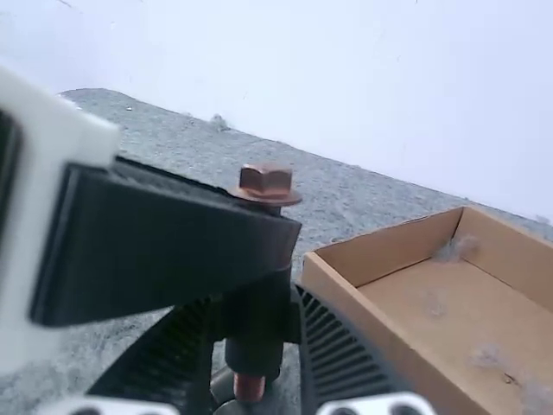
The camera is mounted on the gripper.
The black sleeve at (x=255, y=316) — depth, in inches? 4.4in
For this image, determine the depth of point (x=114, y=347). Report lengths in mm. 194mm
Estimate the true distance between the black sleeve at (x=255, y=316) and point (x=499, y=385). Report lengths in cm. 15.5cm
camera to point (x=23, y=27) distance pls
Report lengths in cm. 69.9cm
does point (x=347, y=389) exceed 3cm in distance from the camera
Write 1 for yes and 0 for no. 1
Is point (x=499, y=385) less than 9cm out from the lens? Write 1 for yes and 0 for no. 0
